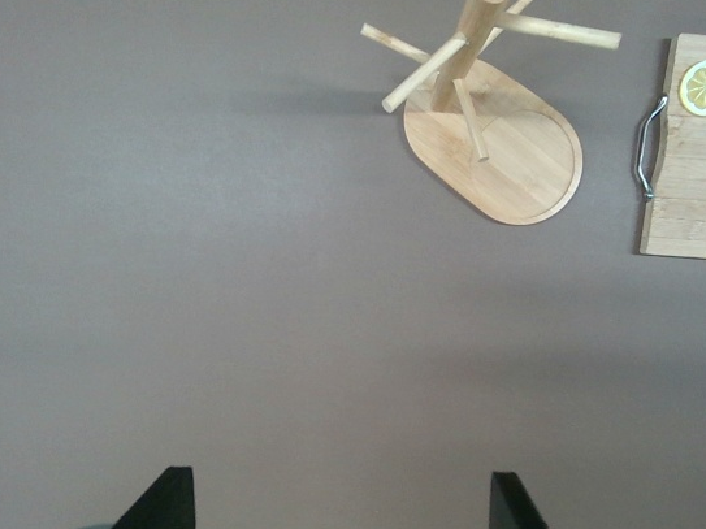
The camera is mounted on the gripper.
1. On which side, left or right, of the fingers is the post at pixel (472, 16)? Format: JSON
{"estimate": "right"}
2. wrist view, how much up or down to line the jaws with the post at pixel (472, 16)? Give it in mm. Format: JSON Positive means up.
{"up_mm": 231}
3. How far does the hand have to reach forward to get level with the post at pixel (472, 16)? Give it in mm. Format: JSON
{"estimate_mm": 169}
